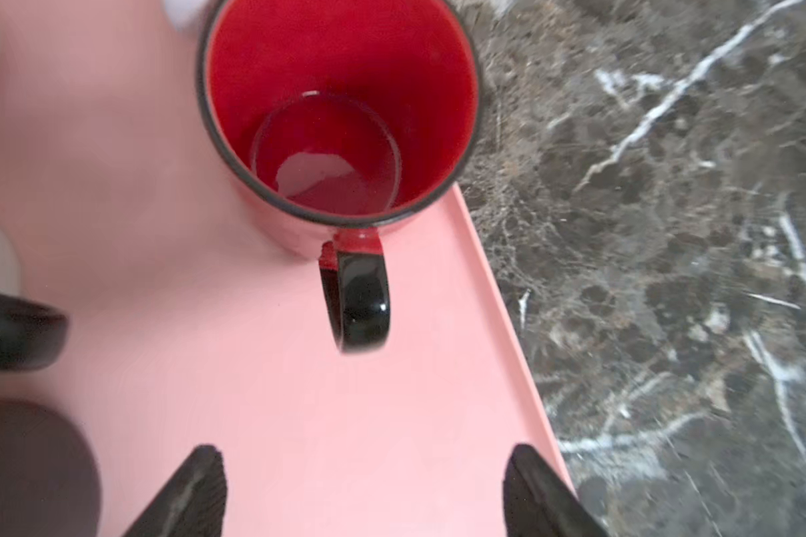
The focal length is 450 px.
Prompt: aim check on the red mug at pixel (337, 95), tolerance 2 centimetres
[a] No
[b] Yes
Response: a

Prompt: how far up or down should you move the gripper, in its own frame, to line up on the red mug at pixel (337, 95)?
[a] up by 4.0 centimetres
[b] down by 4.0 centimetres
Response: a

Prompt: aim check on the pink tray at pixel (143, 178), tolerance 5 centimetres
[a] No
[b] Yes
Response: a

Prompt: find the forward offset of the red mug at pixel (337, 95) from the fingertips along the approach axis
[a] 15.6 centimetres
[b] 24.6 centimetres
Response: a

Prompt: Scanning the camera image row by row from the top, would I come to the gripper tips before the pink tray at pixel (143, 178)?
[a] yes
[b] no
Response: b

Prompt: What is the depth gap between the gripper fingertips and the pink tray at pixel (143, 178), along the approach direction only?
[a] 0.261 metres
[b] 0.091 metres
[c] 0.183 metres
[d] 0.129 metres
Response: d

